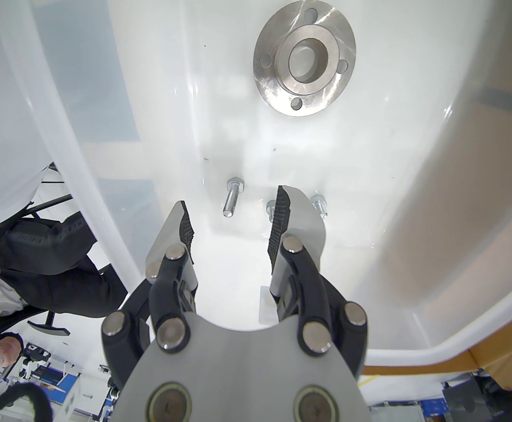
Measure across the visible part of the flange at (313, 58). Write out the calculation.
Physical size ≈ 5.7 cm
Edges: (253, 58), (355, 58)
Size in pixels = 355 - 253 = 102 px
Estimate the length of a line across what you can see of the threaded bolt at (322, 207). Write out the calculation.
Physical size ≈ 1.9 cm
Edges: (314, 195), (327, 214)
Size in pixels = √((327 - 314)² + (214 - 195)²) = 23 px
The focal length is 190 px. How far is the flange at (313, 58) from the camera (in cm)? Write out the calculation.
Depth = focal length × physical size / size in pixels = 190 × 5.7 / 102 = 10.6 cm
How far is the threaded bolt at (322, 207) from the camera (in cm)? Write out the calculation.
Depth = focal length × physical size / size in pixels = 190 × 1.9 / 23 = 15.7 cm
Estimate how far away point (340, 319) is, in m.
0.065
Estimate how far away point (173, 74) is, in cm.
12.1
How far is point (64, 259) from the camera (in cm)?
61.7
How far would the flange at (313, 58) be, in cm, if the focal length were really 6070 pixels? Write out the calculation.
Depth = focal length × physical size / size in pixels = 6070 × 5.7 / 102 = 339.2 cm
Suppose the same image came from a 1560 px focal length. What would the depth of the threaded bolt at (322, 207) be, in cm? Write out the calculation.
Depth = focal length × physical size / size in pixels = 1560 × 1.9 / 23 = 128.9 cm
